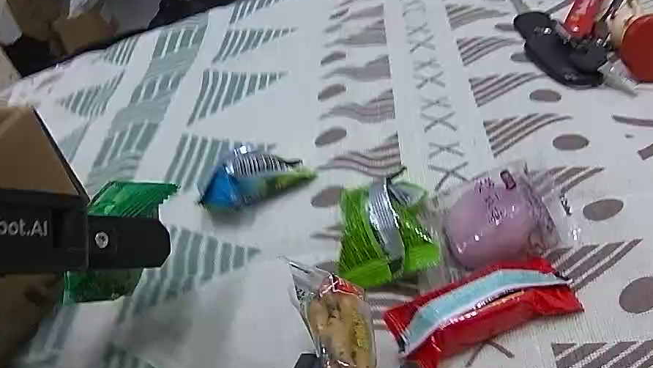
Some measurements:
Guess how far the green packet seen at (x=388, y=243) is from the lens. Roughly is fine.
About 8in.
